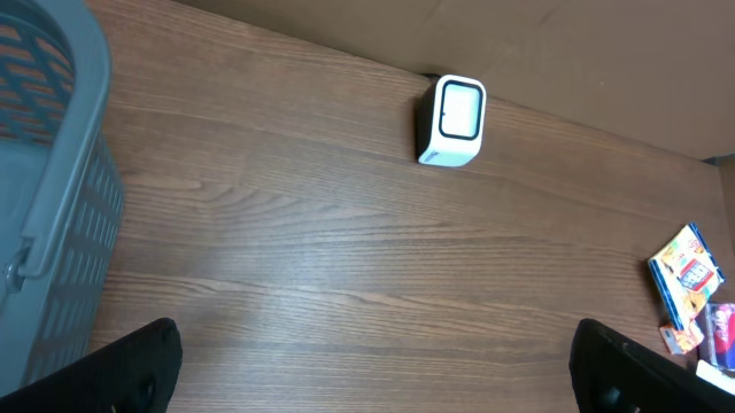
Operator: Lateral offset, tool tip to the basket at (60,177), in centimetres?
Robot: 16 centimeters to the left or so.
Operator: From the tips of the fingers, how far forward along the approach axis is the basket, in centimetres?
Robot: 11 centimeters from the fingertips.
